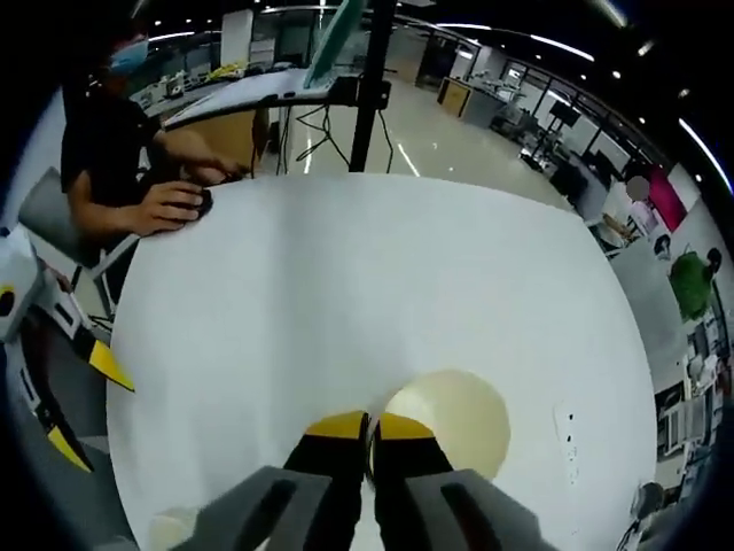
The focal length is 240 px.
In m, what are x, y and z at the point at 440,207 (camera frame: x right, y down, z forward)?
(0.126, -0.149, 0.387)

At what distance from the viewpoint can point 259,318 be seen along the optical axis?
23.4 cm

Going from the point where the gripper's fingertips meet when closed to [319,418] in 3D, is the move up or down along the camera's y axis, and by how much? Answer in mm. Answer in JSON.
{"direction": "down", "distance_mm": 60}

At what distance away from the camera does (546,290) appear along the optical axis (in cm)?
34.2

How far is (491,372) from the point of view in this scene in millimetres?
249

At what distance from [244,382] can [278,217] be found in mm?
222

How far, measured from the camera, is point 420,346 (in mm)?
252

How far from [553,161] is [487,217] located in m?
4.137

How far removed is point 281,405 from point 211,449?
0.296 feet

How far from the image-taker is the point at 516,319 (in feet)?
0.969

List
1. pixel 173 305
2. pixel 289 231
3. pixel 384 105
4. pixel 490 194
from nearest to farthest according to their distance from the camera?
pixel 173 305 → pixel 289 231 → pixel 384 105 → pixel 490 194

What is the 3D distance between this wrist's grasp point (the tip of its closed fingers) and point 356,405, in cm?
9.8

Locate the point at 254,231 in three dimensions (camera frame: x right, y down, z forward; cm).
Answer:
(-15.4, -8.3, 29.1)

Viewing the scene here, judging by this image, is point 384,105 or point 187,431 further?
point 384,105

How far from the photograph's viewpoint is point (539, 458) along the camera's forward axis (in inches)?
7.68

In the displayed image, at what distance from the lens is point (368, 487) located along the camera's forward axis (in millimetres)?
167

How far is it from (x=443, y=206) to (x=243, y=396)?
1.334 feet

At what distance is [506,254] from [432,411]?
1.055ft

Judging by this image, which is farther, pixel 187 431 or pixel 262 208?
pixel 262 208

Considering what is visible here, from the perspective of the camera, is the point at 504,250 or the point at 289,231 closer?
the point at 289,231

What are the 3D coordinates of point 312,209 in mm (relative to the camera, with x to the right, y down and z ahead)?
(-81, -121, 327)

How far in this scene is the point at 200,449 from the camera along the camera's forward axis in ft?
0.496

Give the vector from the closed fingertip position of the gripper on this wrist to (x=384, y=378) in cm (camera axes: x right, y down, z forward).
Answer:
(0.5, 2.9, 9.9)

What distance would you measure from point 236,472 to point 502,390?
0.299m

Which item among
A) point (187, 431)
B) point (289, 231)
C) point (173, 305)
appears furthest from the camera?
point (289, 231)

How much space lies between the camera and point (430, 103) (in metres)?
3.352

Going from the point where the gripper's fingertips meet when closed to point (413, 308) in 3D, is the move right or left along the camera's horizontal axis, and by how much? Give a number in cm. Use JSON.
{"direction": "right", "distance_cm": 4.0}
